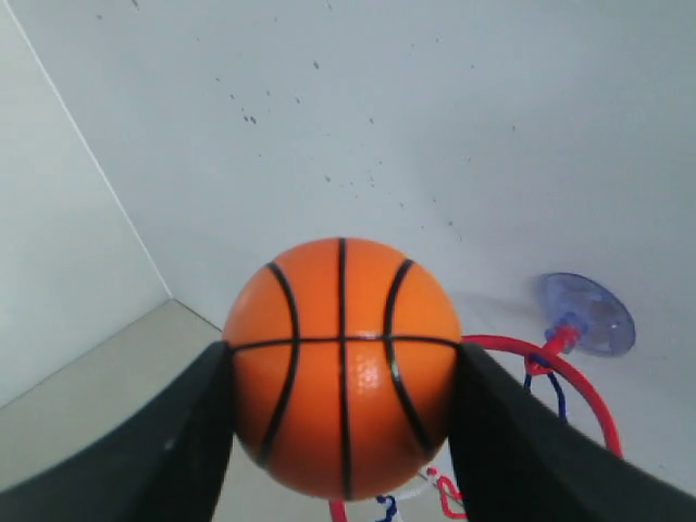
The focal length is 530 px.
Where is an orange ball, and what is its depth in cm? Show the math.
Pixel: (342, 399)
Endpoints: (319, 496), (354, 239)
Apparent span = sqrt((354 - 319)^2 + (496 - 239)^2) = 259 px
True span: about 5.3 cm
Distance = focal length * true span / apparent span = 530 * 5.3 / 259 = 10.8 cm
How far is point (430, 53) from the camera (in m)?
0.208
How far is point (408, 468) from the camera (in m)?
0.106
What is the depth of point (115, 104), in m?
0.561
